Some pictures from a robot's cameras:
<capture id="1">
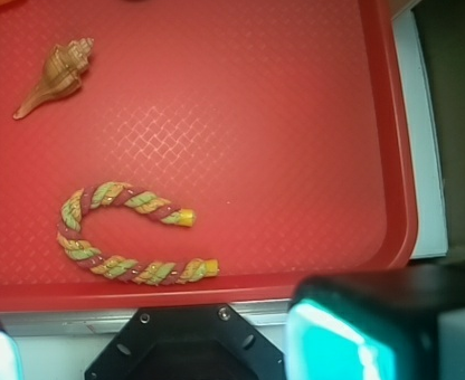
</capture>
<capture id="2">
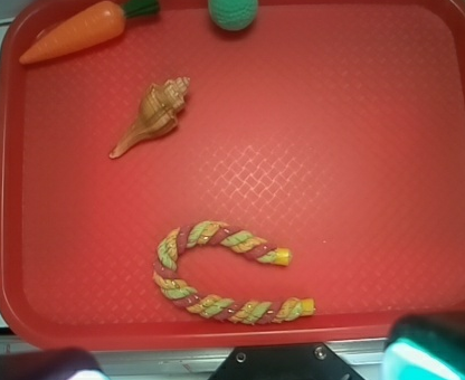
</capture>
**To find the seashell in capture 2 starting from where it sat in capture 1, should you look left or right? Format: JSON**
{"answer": "right"}

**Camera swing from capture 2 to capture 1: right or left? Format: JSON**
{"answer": "right"}

